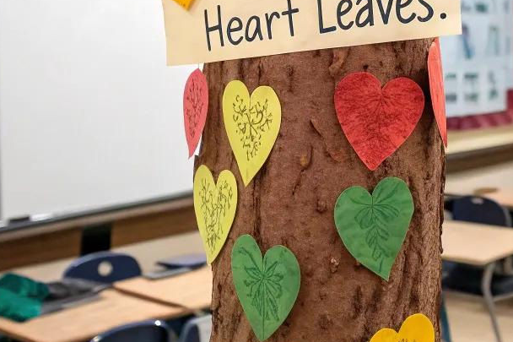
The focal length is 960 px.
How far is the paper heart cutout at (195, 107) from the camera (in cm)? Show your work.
Opposite edges: (195, 69), (195, 154)
Physical size ≈ 9.8 cm
Apparent size = 154 - 69 = 85 px
Distance = focal length × physical size / apparent size = 960 × 9.8 / 85 = 110.7 cm
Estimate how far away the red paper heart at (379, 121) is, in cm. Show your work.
Opposite edges: (371, 74), (372, 171)
Physical size ≈ 9.8 cm
Apparent size = √((372 - 371)² + (171 - 74)²) = 97 px
Distance = focal length × physical size / apparent size = 960 × 9.8 / 97 = 97.0 cm
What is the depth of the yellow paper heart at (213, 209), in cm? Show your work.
Opposite edges: (210, 169), (210, 265)
Physical size ≈ 10.7 cm
Apparent size = 265 - 169 = 96 px
Distance = focal length × physical size / apparent size = 960 × 10.7 / 96 = 107.0 cm
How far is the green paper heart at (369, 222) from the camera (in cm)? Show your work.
Opposite edges: (385, 178), (385, 280)
Physical size ≈ 10.4 cm
Apparent size = 280 - 178 = 102 px
Distance = focal length × physical size / apparent size = 960 × 10.4 / 102 = 97.9 cm
